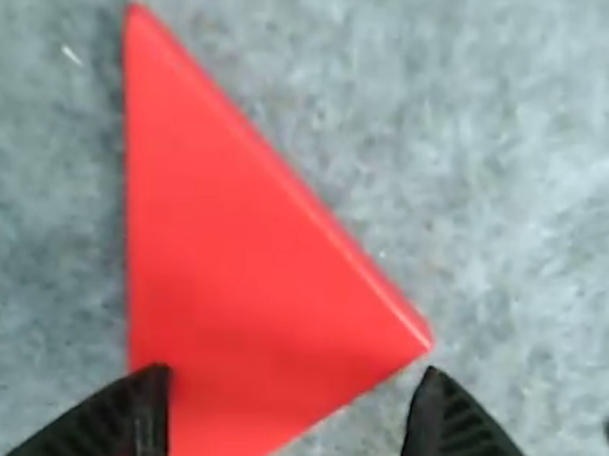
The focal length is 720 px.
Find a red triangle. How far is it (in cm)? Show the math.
Location: (275, 321)
Opposite edges: (127, 269), (375, 264)
Size in the image = √((375 − 127)² + (269 − 264)²) = 248 px
Real size ≈ 4.0 cm
Depth = focal length × real size / size in the image = 720 × 4.0 / 248 = 11.6 cm
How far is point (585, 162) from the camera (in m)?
0.112
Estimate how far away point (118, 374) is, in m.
0.130
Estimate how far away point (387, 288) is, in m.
0.114
